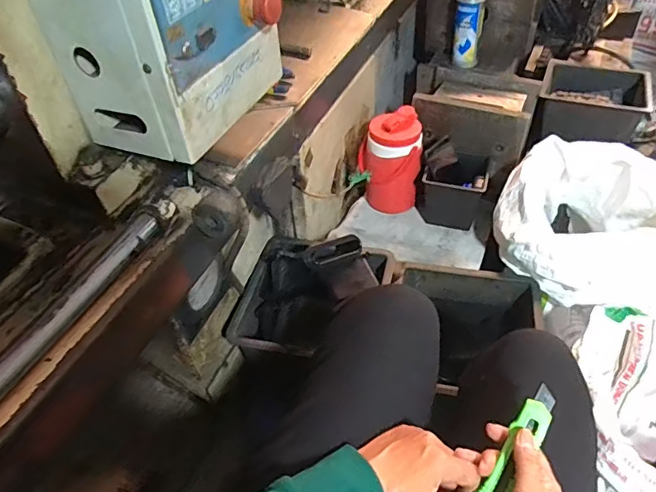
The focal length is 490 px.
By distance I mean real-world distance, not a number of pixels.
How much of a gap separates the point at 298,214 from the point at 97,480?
0.59 metres

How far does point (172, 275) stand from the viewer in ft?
1.98

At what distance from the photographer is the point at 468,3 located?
111.4cm

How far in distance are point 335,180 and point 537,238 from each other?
0.43 m

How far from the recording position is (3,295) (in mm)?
533

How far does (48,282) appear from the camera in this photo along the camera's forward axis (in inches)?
21.74

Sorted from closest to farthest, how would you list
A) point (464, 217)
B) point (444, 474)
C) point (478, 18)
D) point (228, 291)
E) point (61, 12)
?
point (444, 474) < point (61, 12) < point (228, 291) < point (464, 217) < point (478, 18)

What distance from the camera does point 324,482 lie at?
0.44 meters

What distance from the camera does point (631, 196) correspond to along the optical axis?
958 millimetres

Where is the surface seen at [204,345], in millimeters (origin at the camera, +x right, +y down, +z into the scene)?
(-216, 175, 866)

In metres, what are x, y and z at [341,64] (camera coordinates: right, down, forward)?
(0.026, -0.344, 0.926)

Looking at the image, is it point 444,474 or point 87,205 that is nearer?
point 444,474

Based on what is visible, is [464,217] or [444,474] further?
[464,217]

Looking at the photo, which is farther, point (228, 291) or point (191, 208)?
point (228, 291)

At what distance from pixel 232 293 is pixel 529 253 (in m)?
0.55

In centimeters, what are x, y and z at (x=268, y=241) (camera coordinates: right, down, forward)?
(-12.0, -0.9, 100.6)

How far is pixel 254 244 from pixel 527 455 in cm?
64.0

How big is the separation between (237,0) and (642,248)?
0.79 meters

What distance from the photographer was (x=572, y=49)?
1370 millimetres

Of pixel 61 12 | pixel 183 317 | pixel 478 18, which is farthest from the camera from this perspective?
pixel 478 18

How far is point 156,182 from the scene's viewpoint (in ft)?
2.15

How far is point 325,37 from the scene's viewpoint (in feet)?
3.16

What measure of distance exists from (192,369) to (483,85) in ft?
2.92
